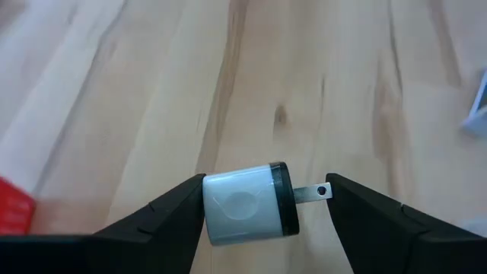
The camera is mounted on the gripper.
The small white cylindrical charger plug near <245, 203> appears at a camera distance of 3.6 in.
